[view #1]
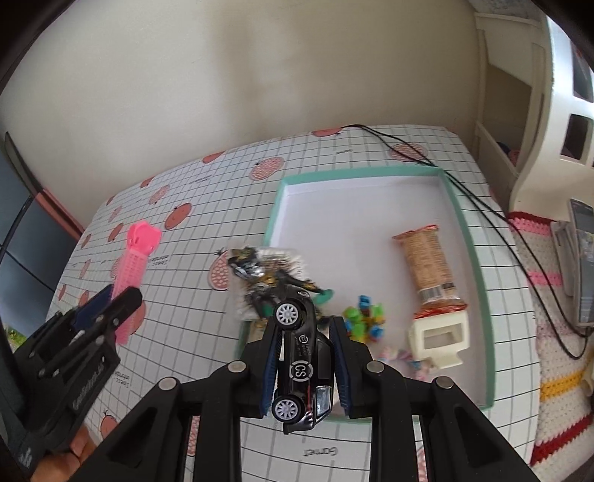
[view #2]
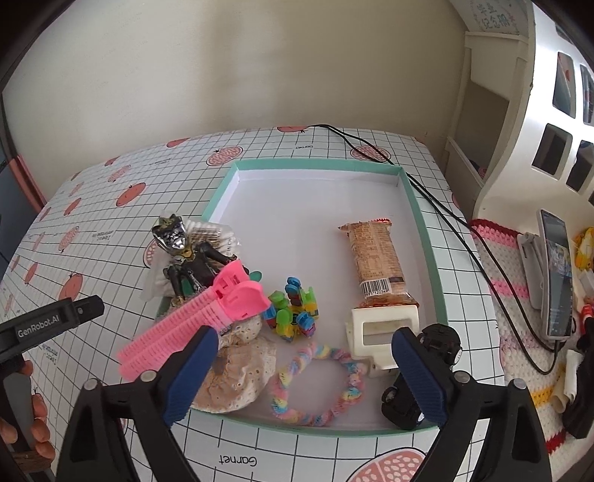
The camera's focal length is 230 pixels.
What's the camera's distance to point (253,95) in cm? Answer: Roughly 49.0 cm
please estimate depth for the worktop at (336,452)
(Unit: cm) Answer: Roughly 11.7 cm
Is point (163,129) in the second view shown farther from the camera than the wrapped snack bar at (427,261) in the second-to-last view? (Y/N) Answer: Y
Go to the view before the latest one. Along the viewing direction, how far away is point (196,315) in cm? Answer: Roughly 27.1 cm
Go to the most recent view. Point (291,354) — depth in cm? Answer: Roughly 16.5 cm
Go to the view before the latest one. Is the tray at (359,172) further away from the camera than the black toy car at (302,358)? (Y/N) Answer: Y
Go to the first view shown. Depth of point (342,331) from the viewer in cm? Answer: Roughly 10.0 cm
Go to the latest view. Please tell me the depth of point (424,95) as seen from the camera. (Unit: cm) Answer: Roughly 36.7 cm
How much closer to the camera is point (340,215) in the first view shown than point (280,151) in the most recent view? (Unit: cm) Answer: 9.6 cm
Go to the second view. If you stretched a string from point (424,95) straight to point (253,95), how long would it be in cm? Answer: Roughly 39.8 cm
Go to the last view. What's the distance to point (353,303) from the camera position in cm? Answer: Roughly 19.3 cm
